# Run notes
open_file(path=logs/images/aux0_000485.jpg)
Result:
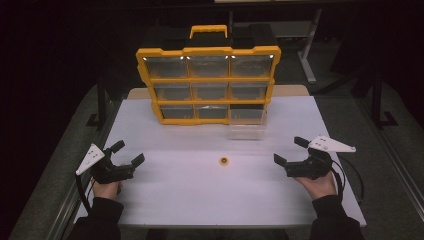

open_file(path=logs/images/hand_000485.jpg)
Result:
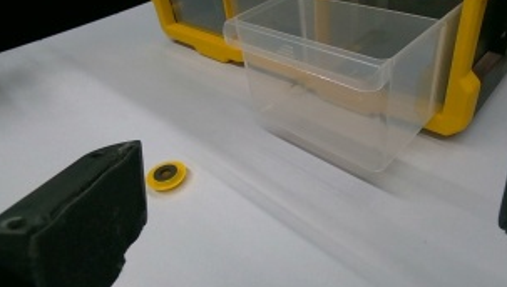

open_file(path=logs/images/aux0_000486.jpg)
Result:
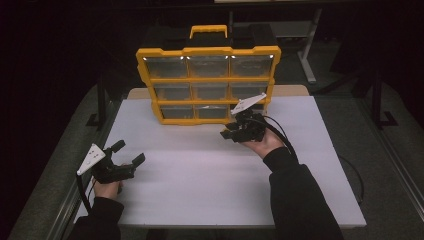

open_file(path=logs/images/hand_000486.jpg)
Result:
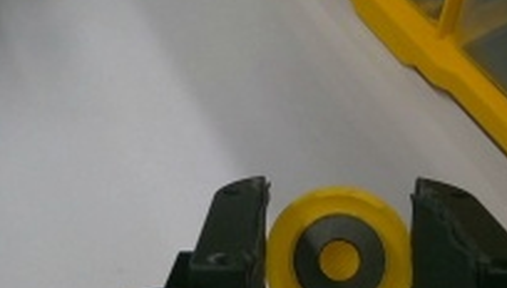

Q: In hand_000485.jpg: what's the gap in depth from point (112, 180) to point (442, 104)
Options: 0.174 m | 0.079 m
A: 0.174 m
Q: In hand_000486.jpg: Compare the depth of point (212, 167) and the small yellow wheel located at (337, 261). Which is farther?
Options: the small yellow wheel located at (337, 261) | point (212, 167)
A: point (212, 167)
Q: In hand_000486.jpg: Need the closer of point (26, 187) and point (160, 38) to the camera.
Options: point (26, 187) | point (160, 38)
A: point (26, 187)
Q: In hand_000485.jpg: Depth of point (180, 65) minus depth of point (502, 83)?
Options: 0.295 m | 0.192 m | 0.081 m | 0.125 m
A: 0.125 m
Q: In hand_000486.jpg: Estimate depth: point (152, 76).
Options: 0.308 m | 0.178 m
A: 0.308 m
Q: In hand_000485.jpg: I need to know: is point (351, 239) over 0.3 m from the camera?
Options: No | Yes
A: No
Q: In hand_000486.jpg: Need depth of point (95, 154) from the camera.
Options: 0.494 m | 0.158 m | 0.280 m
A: 0.280 m
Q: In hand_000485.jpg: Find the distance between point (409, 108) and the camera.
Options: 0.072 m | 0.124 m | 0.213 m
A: 0.213 m
